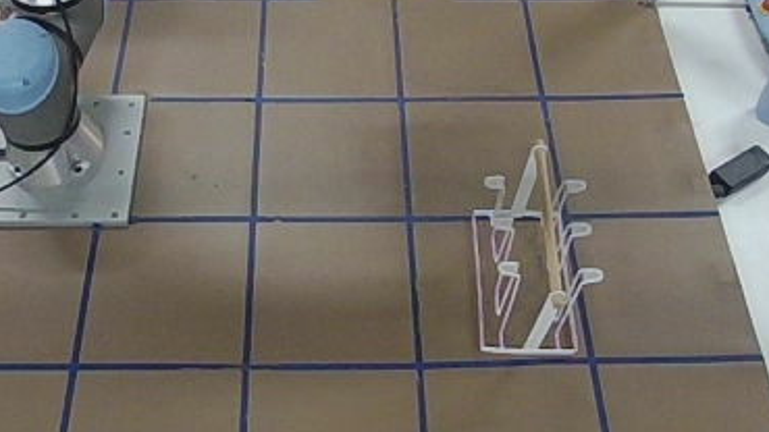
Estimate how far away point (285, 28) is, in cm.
138.8
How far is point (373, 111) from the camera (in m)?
1.291
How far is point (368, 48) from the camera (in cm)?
135.8
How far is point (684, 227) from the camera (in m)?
1.166
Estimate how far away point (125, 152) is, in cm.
123.0
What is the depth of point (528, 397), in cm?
103.8
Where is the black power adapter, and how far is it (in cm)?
(755, 163), 130.2 cm
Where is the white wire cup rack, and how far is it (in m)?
(526, 291), 1.117 m
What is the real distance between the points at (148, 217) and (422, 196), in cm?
42.8
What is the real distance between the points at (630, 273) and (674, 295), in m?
0.067
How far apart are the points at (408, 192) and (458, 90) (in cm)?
22.9
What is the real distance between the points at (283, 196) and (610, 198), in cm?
50.9
